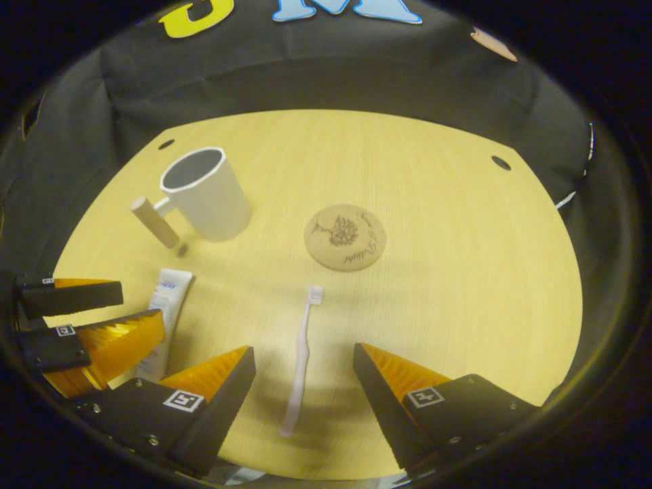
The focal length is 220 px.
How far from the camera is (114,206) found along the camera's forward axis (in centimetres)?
39.3

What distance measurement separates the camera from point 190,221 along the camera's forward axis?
0.229m

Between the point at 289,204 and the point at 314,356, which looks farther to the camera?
the point at 289,204

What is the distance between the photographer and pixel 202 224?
23.0 centimetres

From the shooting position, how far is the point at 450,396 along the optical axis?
6.2cm

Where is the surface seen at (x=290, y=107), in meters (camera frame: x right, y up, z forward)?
(-0.085, 0.456, 0.534)

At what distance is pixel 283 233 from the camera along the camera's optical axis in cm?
28.2

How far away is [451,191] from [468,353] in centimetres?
26.9

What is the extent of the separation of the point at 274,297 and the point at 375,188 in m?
0.233

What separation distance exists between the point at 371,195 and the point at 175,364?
36.0 centimetres

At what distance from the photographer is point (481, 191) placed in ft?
1.033

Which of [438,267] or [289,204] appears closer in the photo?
[438,267]

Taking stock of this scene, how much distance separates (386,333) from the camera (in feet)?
0.640

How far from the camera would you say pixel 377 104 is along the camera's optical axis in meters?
0.467

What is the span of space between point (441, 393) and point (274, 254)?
0.768ft

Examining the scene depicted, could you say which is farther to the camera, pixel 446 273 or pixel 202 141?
pixel 202 141

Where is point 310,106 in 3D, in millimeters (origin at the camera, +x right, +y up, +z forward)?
(-28, 444, 519)
